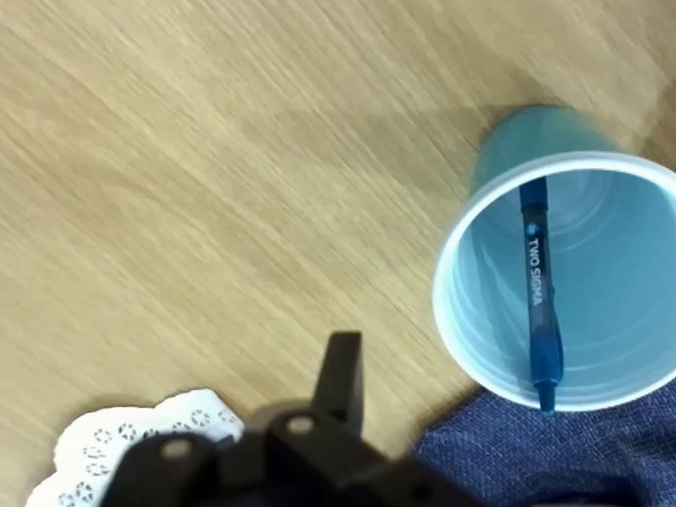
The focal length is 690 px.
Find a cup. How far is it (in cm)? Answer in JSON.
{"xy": [640, 249], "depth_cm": 26.4}
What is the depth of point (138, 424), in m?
0.42
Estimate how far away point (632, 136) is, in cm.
31.5
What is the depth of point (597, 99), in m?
0.31
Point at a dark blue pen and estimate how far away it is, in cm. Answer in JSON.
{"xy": [544, 320], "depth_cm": 24.9}
